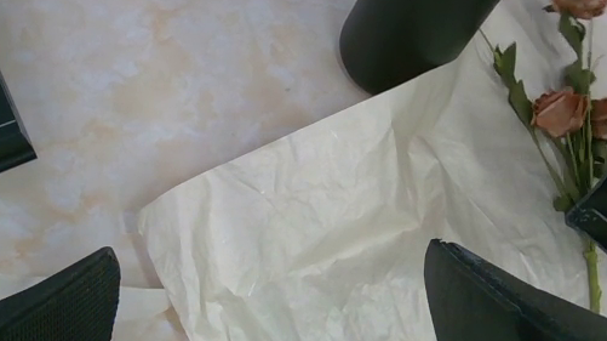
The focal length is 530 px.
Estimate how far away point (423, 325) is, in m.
0.40
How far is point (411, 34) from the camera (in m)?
0.38
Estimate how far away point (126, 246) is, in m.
0.39
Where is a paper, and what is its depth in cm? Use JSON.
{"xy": [290, 236], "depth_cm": 39.2}
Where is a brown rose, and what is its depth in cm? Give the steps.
Position in the image: (560, 106)
Edge pixels: (532, 120), (586, 105)
Apparent size = √((586 − 532)² + (120 − 105)²) = 56 px
Real size ≈ 4.6 cm
Depth = focal length × real size / apparent size = 530 × 4.6 / 56 = 43.5 cm
